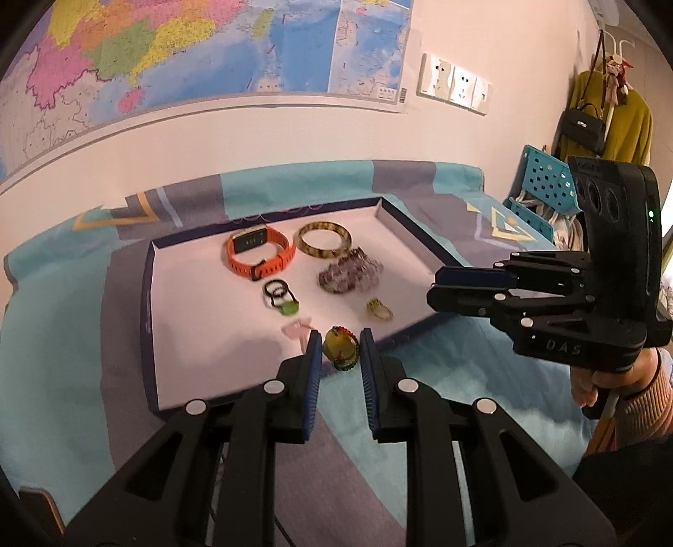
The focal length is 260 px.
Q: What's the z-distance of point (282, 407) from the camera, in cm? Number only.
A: 7.2
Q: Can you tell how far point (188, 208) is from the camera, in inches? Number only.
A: 12.0
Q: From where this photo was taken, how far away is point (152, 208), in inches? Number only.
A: 10.8
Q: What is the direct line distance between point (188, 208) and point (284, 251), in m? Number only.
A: 0.178
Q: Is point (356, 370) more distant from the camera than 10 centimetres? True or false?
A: true
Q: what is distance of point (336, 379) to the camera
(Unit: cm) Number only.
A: 18.1
